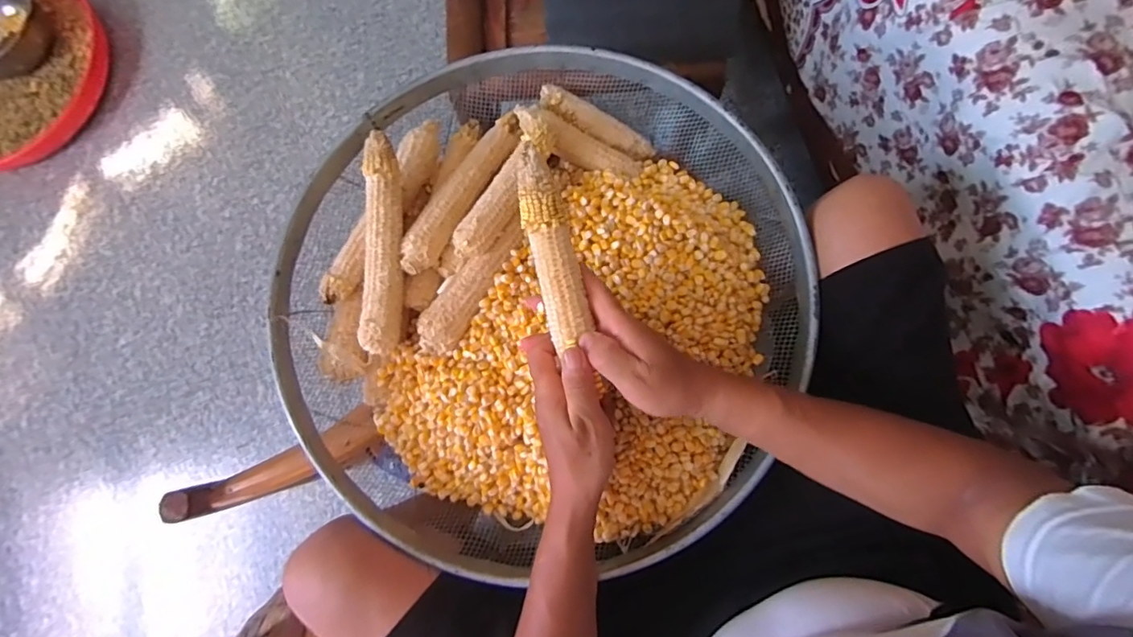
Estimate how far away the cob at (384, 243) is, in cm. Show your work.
Opposite edges: (385, 134), (380, 357)
Physical size ≈ 21.4 cm
Size in the image = √((385 − 380)² + (357 − 134)²) = 223 px
Focal length ≈ 520 px
Depth = focal length × physical size / size in the image = 520 × 21.4 / 223 = 49.9 cm
